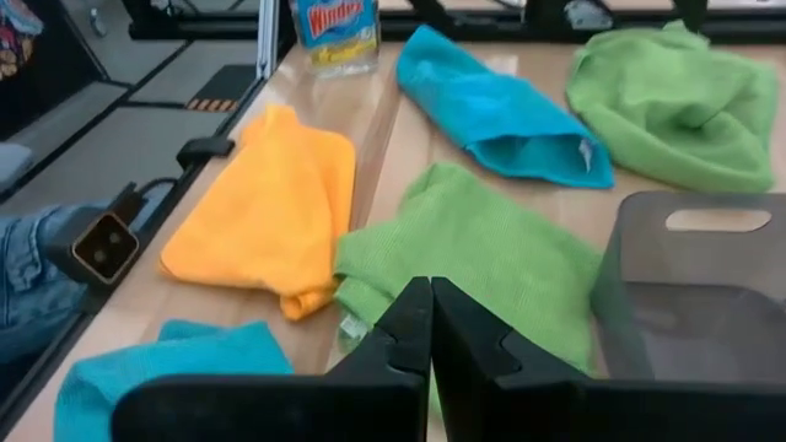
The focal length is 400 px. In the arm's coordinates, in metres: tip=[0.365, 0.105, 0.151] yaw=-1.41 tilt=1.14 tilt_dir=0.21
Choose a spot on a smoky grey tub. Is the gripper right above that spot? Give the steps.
Smoky grey tub: pixel (694, 289)
Going straight down, the gripper lands: below the image
Gap right in the image ≈ 0.181 m
Gap up in the image ≈ 0.098 m
Image right, in the arm's axes = (cos(yaw), sin(yaw)) = (cos(-1.41), sin(-1.41)) = (0.160, -0.987)
Image up, in the arm's axes = (-sin(yaw), cos(yaw)) = (0.987, 0.160)
Move = gap right · image right + gap up · image up = 0.181 · (0.160, -0.987) + 0.098 · (0.987, 0.160) = (0.126, -0.163) m
Target = tip + move = (0.365, 0.105) + (0.126, -0.163) = (0.491, -0.058) m
Distance to move = √(0.126² + (-0.163)²) = 0.206 m
Lined up (within 0.02 m)? 0.206 ≥ 0.02, so no
